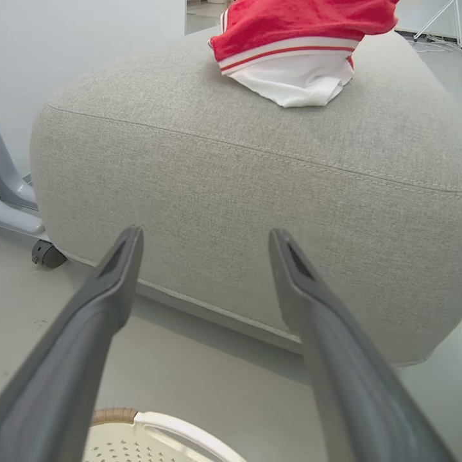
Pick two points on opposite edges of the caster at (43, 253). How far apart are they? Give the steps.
Physical span ~ 5.4 cm
Edge pixels: (34, 245), (57, 266)
Span in pixels = sqrt((57 - 34)**2 + (266 - 245)**2) = 31 px
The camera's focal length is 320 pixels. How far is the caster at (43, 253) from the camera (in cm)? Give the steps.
Distance = focal length * physical span / span in pixels = 320 * 5.4 / 31 = 55.7 cm
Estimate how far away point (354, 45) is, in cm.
31.6
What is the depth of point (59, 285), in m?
0.548
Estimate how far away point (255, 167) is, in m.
0.294
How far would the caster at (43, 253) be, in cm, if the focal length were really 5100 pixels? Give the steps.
Distance = focal length * physical span / span in pixels = 5100 * 5.4 / 31 = 888.4 cm
